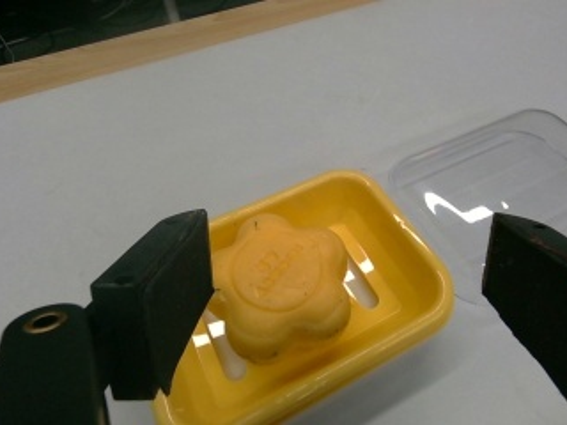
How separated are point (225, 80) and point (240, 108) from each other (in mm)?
37

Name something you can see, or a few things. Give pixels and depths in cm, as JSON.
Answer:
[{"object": "orange flower-shaped soap", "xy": [284, 284], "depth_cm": 15.3}]

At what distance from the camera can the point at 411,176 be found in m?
0.241

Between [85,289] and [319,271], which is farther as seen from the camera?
[85,289]

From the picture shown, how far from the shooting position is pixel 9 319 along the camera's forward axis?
201 mm

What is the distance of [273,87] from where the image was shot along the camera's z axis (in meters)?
0.300

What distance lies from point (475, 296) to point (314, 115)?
0.162m

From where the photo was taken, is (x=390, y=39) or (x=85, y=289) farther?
(x=390, y=39)

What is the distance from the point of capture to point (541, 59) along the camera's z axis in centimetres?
30.8

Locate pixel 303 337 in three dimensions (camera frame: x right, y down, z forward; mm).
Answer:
(8, 48, 148)

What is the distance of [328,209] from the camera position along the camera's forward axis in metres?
0.207

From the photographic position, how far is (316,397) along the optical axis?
140mm

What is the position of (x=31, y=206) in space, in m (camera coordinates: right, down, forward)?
(-0.152, -0.004, 0.242)

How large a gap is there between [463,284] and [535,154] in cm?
11.9

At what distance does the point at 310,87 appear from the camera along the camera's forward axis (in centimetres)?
29.8

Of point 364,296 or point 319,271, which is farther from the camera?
point 364,296

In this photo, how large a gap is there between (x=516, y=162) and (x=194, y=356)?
8.97 inches

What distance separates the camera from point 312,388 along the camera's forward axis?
0.140 metres
